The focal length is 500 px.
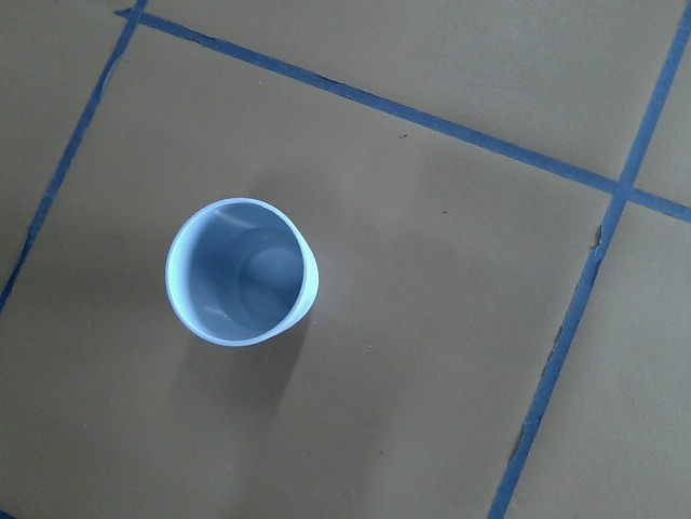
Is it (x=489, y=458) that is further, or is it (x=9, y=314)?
(x=9, y=314)

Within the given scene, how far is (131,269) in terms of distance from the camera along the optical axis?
0.38 m

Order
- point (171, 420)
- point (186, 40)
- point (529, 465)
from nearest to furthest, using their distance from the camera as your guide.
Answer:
point (529, 465) < point (171, 420) < point (186, 40)

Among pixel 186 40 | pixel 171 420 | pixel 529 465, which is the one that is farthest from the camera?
pixel 186 40

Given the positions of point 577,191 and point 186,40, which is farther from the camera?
point 186,40

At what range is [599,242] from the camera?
1.146 feet

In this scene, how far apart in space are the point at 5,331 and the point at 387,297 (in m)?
0.29

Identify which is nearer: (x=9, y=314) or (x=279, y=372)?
(x=279, y=372)

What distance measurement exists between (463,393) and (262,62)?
0.949 feet

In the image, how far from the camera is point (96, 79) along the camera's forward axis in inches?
15.77

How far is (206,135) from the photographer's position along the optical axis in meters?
0.39

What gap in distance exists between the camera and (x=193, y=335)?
1.218 ft

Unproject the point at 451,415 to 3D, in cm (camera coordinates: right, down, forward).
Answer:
(7.3, 11.0, 34.7)

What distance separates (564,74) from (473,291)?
173 mm

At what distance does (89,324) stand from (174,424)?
100 millimetres

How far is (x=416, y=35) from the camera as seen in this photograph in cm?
37.9

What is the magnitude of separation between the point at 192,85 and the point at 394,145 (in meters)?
0.17

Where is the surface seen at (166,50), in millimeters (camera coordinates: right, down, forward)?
(-143, -165, 398)

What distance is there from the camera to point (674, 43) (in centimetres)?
35.9

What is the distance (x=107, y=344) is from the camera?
37.6 centimetres

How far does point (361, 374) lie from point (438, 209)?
0.432 feet

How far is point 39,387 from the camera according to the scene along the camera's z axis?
378 millimetres

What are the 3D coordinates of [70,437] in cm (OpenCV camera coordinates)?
(-20.6, 13.4, 37.1)
